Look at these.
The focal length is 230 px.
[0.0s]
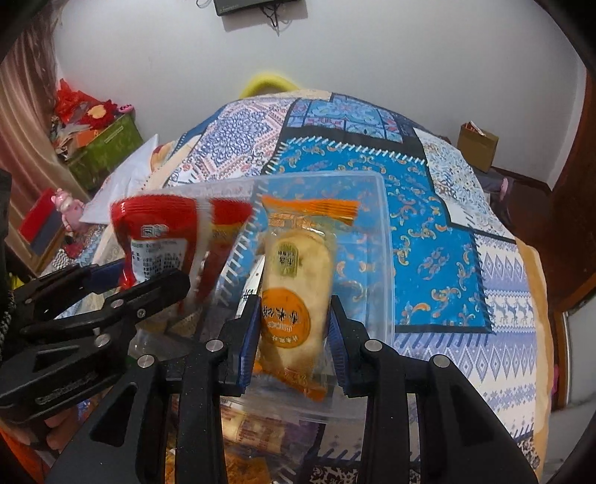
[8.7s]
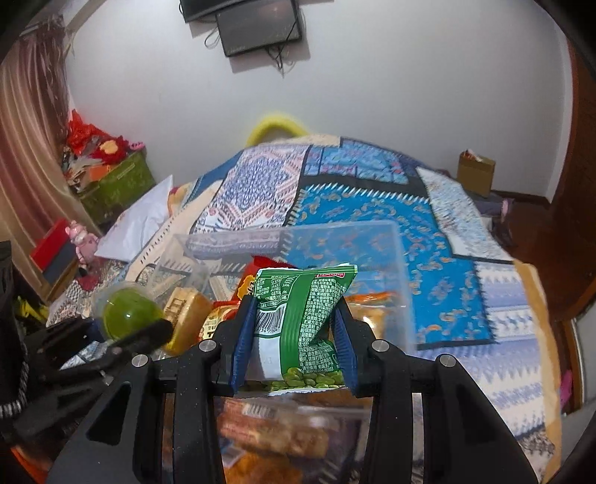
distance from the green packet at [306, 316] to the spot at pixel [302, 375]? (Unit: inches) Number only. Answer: 1.1
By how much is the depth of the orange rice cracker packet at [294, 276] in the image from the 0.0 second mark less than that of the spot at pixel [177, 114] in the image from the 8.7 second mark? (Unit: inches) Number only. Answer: 40.1
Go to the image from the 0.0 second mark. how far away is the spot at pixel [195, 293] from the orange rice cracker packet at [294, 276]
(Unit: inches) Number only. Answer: 3.7
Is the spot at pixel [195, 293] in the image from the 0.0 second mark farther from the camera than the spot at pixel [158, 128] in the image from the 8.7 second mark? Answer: no
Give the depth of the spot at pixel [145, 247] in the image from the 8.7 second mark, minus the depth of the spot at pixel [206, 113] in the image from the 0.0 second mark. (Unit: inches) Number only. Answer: -29.4
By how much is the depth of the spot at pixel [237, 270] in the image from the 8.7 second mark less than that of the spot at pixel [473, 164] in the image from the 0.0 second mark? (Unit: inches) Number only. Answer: 19.4
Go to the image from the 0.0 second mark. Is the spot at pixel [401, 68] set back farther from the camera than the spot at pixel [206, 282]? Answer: yes
